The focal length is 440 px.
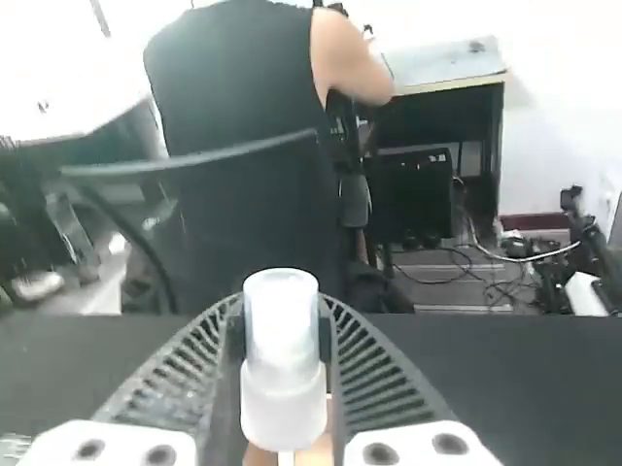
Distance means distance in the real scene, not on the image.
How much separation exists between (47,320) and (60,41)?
2011 mm

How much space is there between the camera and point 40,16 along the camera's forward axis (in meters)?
2.16

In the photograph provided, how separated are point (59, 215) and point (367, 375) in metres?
2.38

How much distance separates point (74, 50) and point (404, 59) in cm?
165.9

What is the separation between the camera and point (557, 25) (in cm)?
135.6

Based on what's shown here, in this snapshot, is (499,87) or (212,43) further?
(499,87)

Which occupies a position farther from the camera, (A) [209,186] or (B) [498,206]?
(B) [498,206]

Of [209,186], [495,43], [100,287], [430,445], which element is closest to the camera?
[430,445]

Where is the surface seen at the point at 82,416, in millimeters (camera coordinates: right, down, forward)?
(-270, 227, 536)

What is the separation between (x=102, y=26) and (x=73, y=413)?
2.07m

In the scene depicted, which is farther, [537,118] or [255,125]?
[537,118]

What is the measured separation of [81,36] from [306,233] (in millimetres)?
1946

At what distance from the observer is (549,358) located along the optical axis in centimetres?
45.1

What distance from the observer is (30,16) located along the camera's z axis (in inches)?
85.30

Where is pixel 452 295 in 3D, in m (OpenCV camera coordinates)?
(0.522, 0.235, 1.560)

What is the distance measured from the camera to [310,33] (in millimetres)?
837

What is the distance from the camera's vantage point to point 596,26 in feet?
4.31

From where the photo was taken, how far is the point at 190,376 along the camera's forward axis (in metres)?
0.10

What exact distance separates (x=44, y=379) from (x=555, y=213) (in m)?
1.75

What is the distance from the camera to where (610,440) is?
36.6 centimetres

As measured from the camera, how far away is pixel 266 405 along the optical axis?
0.13m

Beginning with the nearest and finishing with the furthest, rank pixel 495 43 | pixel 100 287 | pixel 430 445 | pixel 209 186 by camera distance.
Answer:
pixel 430 445
pixel 209 186
pixel 495 43
pixel 100 287

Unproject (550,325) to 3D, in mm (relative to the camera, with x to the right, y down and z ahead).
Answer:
(270, 106, 486)
